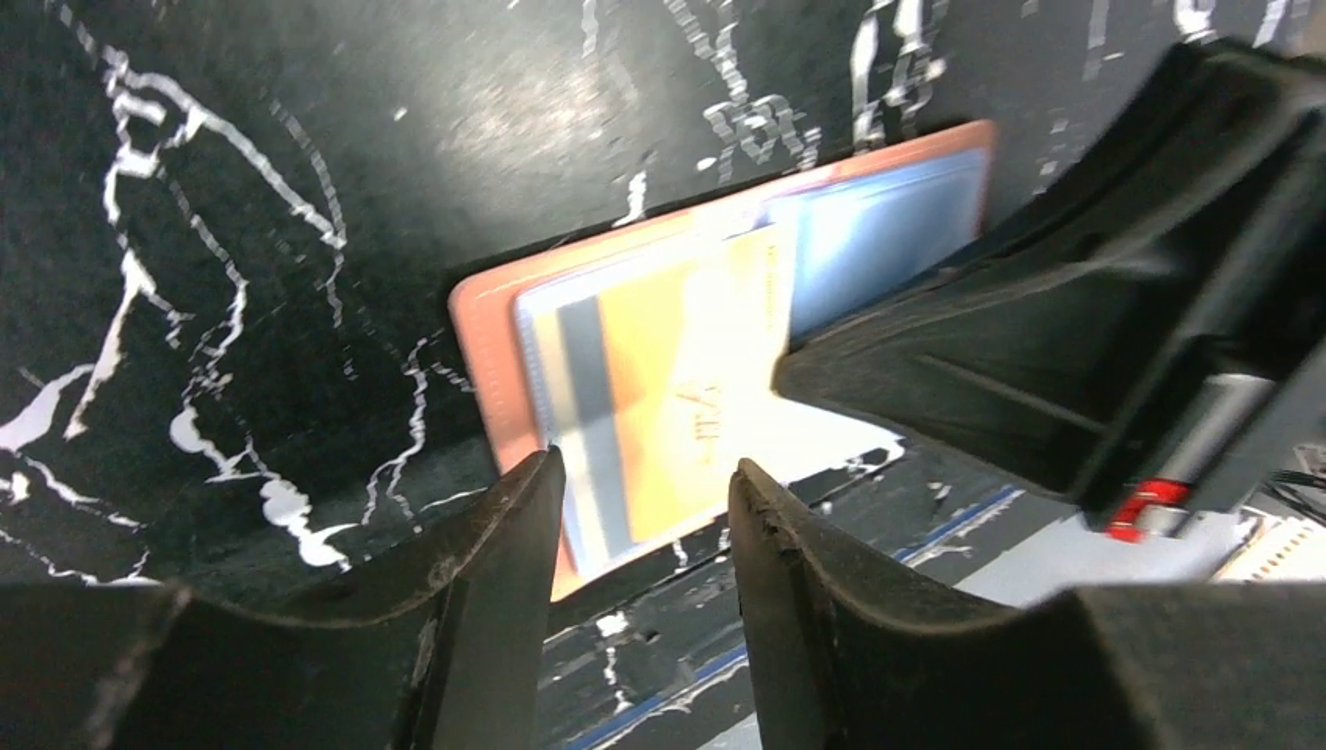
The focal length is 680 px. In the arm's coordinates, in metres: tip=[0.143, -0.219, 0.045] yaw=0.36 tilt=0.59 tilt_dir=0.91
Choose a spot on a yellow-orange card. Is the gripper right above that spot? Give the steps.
Yellow-orange card: at (676, 392)
Where the gripper would land: (585, 398)
Offset right in the image ≈ 0.026 m
Offset up in the image ≈ -0.007 m
Image right, in the arm's axes = (cos(yaw), sin(yaw)) = (cos(0.36), sin(0.36)) = (0.936, 0.352)
Image up, in the arm's axes = (-sin(yaw), cos(yaw)) = (-0.352, 0.936)
Move = offset right × image right + offset up × image up = 0.026 × (0.936, 0.352) + (-0.007) × (-0.352, 0.936) = (0.027, 0.003) m
Goal = tip + move = (0.143, -0.219) + (0.027, 0.003) = (0.170, -0.216) m
Distance to move = √(0.027² + 0.003²) = 0.027 m
Lined up (within 0.02 m)? 0.027 ≥ 0.02, so no
